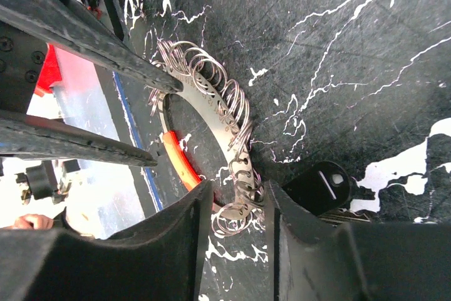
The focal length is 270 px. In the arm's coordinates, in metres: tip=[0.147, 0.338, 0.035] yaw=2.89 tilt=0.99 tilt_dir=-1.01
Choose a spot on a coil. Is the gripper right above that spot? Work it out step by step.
Coil: at (186, 59)
Going straight down, the gripper lands at: (258, 178)
Error right in the picture ≈ -0.072 m
Error up in the picture ≈ 0.070 m
Picture right, in the arm's axes = (cos(yaw), sin(yaw)) = (cos(2.89), sin(2.89)) = (-0.969, 0.249)
Picture up, in the arm's axes = (-sin(yaw), cos(yaw)) = (-0.249, -0.969)
Move = error right × picture right + error up × picture up = -0.072 × (-0.969, 0.249) + 0.070 × (-0.249, -0.969) = (0.052, -0.086) m
Goal = tip + move = (0.147, 0.338) + (0.052, -0.086) = (0.199, 0.252) m
Distance to move = √(0.052² + (-0.086)²) = 0.100 m
Lined up (within 0.02 m)? 0.100 ≥ 0.02, so no
